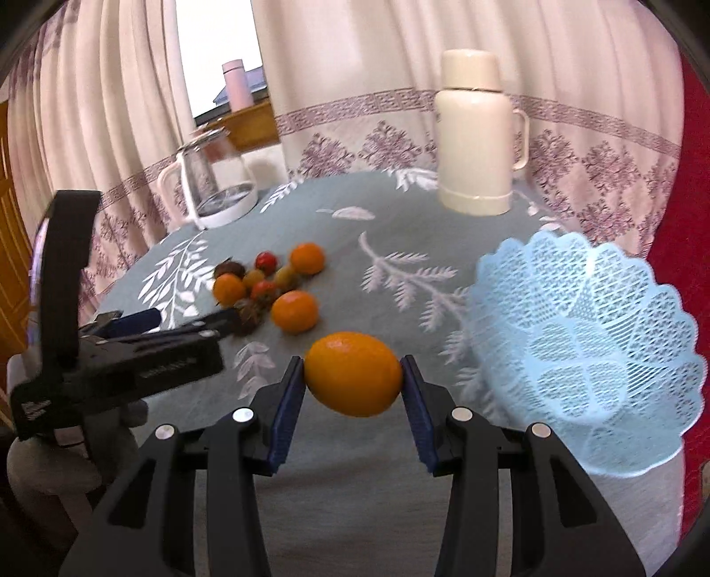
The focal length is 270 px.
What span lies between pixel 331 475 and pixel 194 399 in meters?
0.138

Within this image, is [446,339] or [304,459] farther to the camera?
[446,339]

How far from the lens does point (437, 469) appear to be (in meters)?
0.062

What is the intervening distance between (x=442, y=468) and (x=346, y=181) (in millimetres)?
535

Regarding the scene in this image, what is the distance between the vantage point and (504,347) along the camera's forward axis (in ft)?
0.566

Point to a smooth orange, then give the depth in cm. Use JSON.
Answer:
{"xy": [354, 381], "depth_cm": 10.2}

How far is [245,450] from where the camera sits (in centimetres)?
6.3

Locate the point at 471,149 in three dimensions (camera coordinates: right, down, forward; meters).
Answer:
(0.160, -0.192, 0.306)

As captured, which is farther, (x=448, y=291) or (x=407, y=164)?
(x=407, y=164)

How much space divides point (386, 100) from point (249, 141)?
1.229ft

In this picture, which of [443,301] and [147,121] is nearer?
[443,301]

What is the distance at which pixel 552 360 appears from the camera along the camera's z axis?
16.4 cm

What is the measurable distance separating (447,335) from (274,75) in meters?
0.600

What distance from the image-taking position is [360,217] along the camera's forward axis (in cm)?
38.5

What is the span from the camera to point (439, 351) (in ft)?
0.653

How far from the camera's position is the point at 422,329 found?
218 mm

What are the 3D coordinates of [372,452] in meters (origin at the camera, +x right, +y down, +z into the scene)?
(0.013, 0.100, 0.149)

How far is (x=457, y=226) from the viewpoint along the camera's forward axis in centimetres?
33.4

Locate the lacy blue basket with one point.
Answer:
(590, 355)
